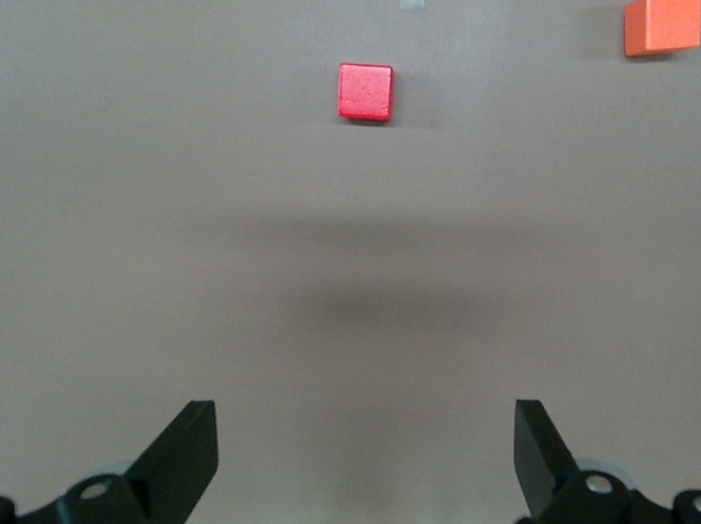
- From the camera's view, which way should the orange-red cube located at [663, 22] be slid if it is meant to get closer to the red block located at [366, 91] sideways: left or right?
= left
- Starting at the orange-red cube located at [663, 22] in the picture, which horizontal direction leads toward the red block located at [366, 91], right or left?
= left
